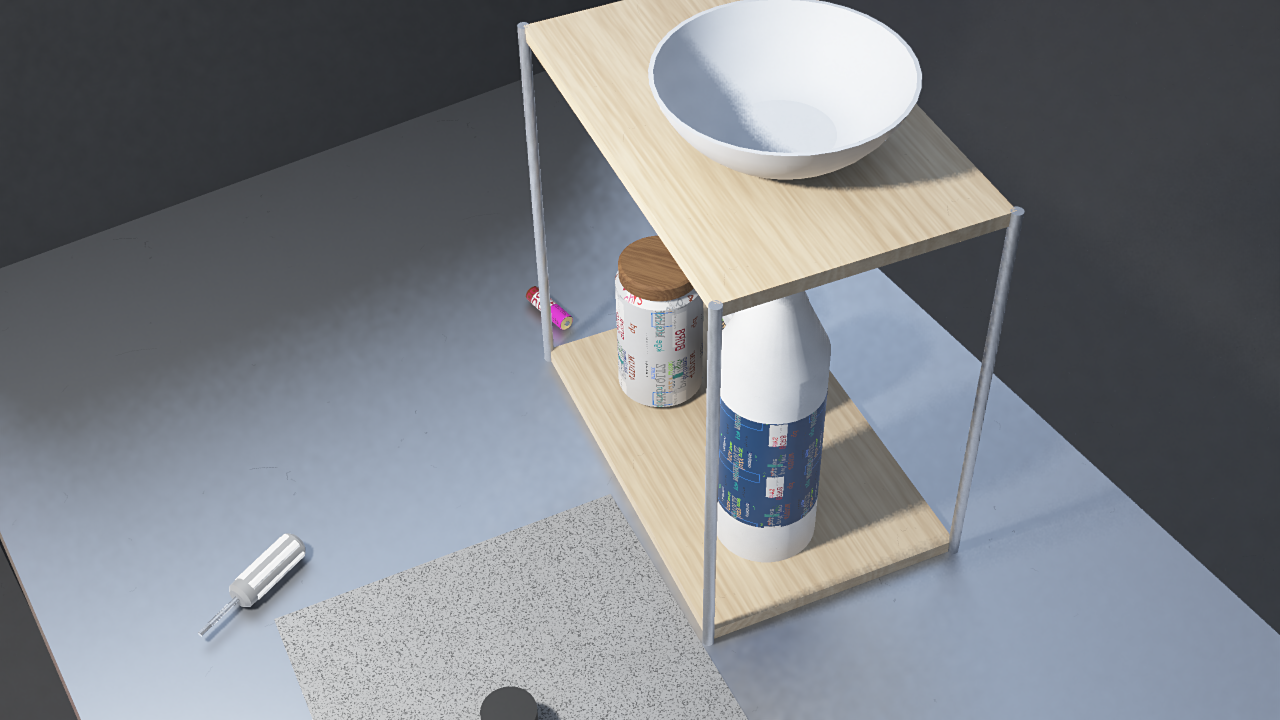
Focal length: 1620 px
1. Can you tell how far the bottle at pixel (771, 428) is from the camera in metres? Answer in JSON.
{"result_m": 1.1}
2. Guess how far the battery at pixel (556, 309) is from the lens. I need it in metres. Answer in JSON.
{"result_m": 1.4}
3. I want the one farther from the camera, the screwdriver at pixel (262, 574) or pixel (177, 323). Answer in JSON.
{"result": "pixel (177, 323)"}
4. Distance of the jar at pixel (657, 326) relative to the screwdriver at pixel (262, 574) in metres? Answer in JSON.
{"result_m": 0.3}
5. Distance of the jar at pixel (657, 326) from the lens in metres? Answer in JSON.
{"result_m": 1.2}
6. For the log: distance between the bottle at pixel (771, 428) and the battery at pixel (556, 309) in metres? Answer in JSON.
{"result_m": 0.3}
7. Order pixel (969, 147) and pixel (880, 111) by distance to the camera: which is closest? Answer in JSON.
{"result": "pixel (880, 111)"}
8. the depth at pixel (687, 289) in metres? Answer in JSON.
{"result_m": 1.2}
